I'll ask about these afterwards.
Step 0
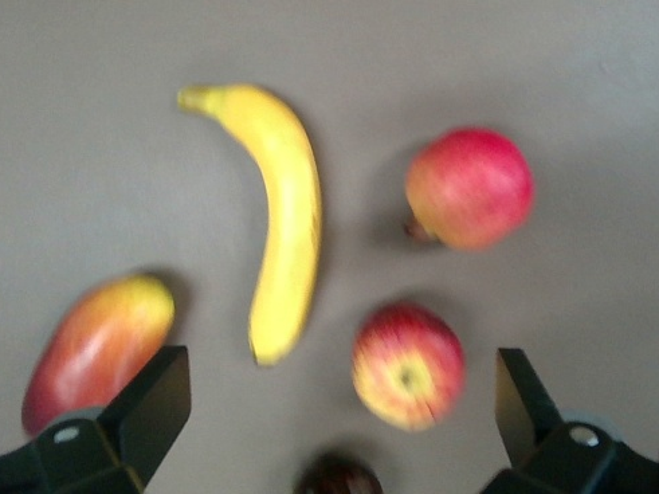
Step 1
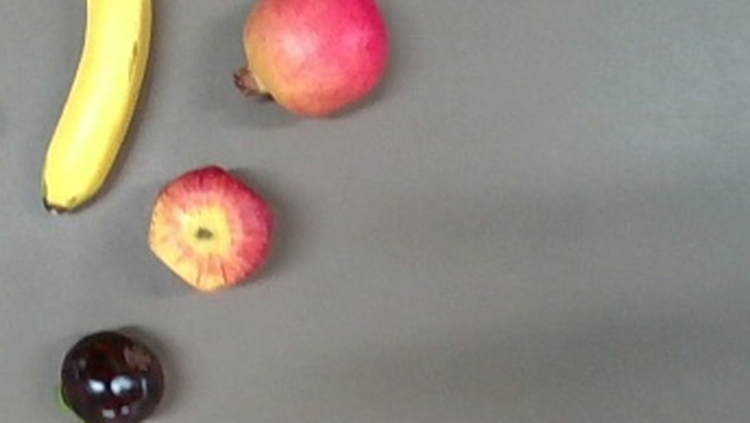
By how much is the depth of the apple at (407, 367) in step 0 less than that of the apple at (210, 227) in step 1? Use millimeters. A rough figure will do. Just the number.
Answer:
151
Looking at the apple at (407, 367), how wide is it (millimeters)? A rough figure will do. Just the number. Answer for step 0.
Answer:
71
